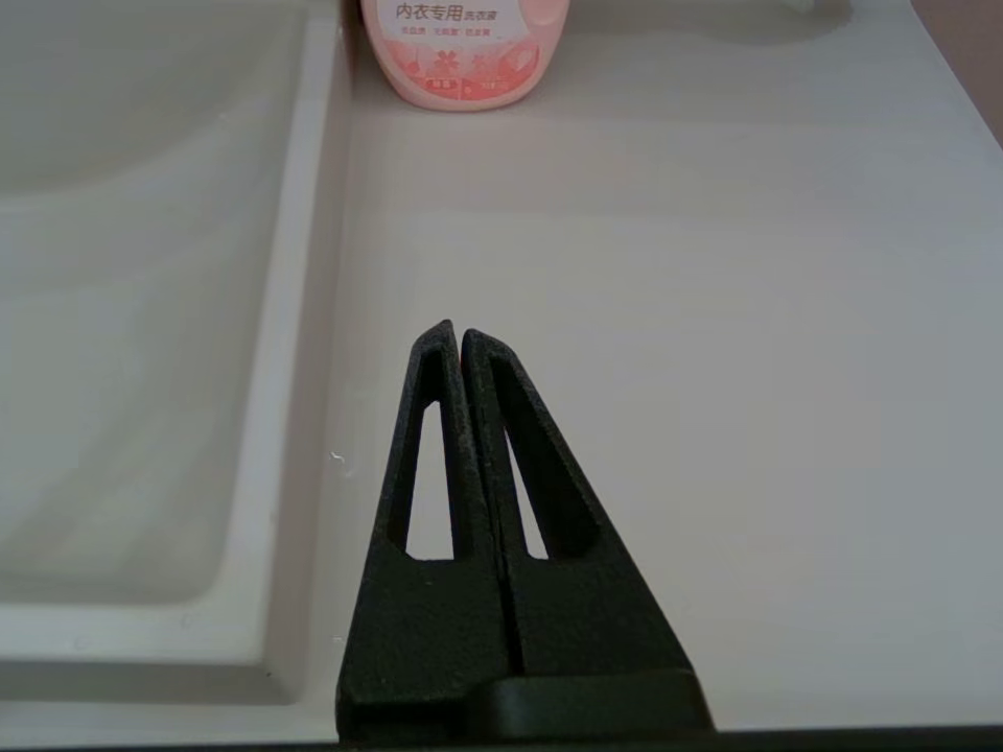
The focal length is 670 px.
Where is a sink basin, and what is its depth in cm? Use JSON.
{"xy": [33, 461], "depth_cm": 33.0}
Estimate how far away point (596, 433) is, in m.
0.285
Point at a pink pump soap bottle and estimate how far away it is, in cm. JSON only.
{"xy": [466, 50], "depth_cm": 35.1}
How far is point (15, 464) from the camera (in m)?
0.330
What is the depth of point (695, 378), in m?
0.298
